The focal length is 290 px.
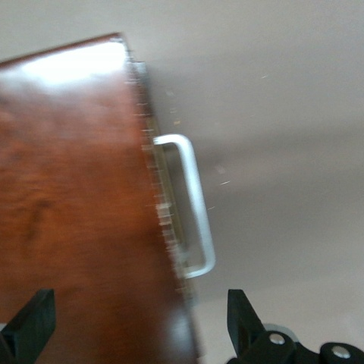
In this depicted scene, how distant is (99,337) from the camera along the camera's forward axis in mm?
290

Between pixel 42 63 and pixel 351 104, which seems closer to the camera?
pixel 42 63

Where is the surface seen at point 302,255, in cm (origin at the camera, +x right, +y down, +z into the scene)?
(21.1, 13.1, 53.1)

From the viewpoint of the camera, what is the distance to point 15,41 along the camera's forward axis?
0.390 metres

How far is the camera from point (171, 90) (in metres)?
0.430

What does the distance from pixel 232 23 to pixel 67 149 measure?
309mm

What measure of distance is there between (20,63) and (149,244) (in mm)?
182

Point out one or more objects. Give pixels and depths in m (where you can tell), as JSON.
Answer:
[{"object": "handle", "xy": [198, 206]}, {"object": "box", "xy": [29, 197], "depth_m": 0.243}]

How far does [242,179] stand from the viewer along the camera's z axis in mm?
481

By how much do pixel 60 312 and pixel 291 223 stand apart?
15.29 inches

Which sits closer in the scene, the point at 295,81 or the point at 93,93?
the point at 93,93

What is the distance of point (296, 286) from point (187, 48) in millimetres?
449

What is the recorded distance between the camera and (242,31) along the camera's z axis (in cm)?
41.7

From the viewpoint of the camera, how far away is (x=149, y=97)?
429 mm

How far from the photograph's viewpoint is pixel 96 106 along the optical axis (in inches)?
8.99

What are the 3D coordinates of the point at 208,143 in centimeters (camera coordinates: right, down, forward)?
(4.0, -5.9, 45.8)

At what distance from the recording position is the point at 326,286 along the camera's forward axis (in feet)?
1.818

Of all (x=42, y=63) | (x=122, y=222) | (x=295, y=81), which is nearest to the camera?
(x=42, y=63)
